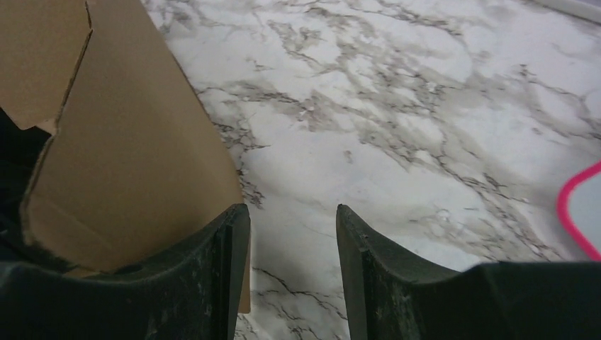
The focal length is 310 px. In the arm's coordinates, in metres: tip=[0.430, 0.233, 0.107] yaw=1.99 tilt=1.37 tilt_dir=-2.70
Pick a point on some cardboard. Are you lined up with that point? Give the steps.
Cardboard: pixel (134, 180)
Where the gripper would land if lowered straight down: (309, 254)
Offset right in the image: about -0.060 m
Offset up in the image: about 0.003 m
Image right, in the arm's axes = (cos(yaw), sin(yaw)) = (cos(1.99), sin(1.99)) = (-0.407, 0.913)
Image up, in the arm's axes = (-sin(yaw), cos(yaw)) = (-0.913, -0.407)
Move = offset right * image right + offset up * image up = -0.060 * (-0.407, 0.913) + 0.003 * (-0.913, -0.407) = (0.022, -0.056) m
Target = tip + move = (0.430, 0.233) + (0.022, -0.056) = (0.452, 0.177) m
Distance to move = sqrt(0.022^2 + (-0.056)^2) = 0.060 m
Lined up (within 0.02 m)? 0.060 >= 0.02, so no
